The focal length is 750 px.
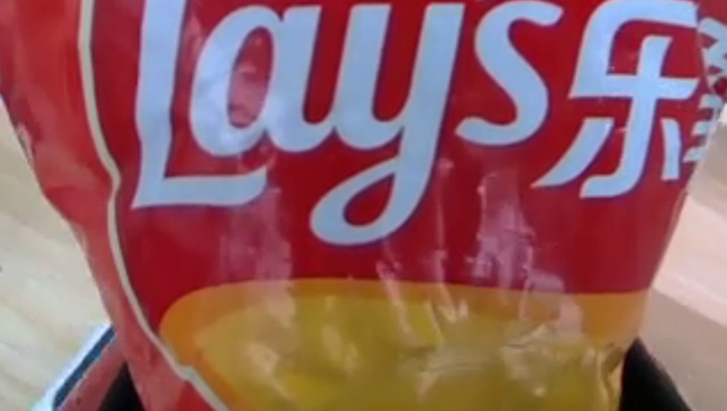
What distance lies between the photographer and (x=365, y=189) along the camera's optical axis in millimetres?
62

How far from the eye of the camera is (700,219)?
559 millimetres

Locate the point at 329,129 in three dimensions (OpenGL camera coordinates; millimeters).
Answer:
(-3, 6, -61)

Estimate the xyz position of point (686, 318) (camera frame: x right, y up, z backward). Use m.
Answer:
(0.244, -0.086, -0.576)

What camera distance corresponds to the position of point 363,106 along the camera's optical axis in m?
0.060

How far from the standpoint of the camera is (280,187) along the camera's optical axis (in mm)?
62

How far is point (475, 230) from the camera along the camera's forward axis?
64 mm

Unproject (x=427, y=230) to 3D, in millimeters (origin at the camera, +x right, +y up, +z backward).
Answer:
(5, -2, -64)

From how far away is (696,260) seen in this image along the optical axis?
57.7cm

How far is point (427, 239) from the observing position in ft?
0.209

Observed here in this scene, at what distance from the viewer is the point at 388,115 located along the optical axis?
0.061 meters

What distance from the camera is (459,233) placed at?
6.4 cm
